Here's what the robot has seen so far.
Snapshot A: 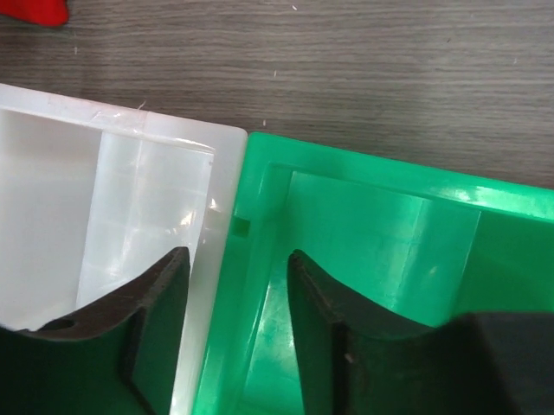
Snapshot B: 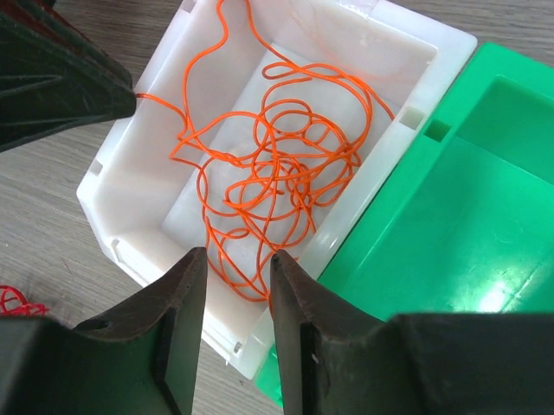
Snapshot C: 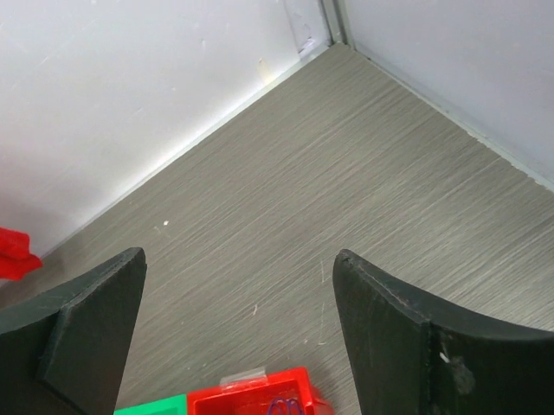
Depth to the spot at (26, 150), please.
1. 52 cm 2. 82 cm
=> 1
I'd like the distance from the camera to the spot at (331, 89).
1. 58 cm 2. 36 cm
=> 1
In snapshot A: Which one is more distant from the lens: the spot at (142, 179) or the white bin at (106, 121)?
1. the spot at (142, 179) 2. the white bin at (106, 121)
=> 1
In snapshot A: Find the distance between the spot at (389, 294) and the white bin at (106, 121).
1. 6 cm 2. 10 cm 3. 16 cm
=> 3
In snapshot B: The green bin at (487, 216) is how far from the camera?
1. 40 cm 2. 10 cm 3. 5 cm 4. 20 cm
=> 4
